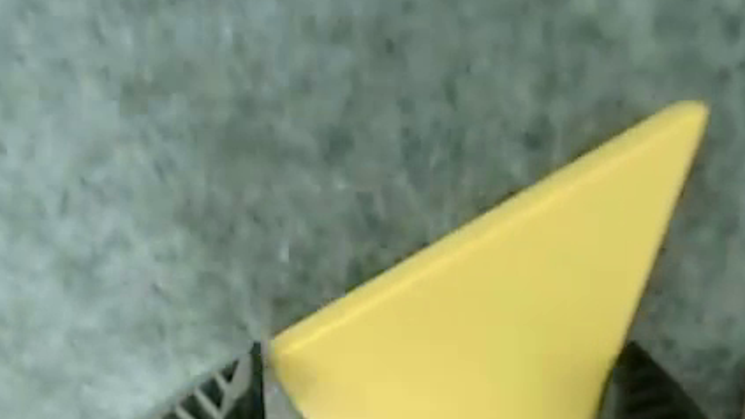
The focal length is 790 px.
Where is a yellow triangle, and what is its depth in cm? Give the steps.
Position in the image: (444, 382)
Edge pixels: (348, 296), (600, 390)
Span in pixels = sqrt((600 - 348)**2 + (390 - 296)**2) = 269 px
Real span ~ 4.0 cm
Depth = focal length * real span / span in pixels = 790 * 4.0 / 269 = 11.7 cm
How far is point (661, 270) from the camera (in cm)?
12.8
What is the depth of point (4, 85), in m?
0.119
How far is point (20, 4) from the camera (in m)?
0.116
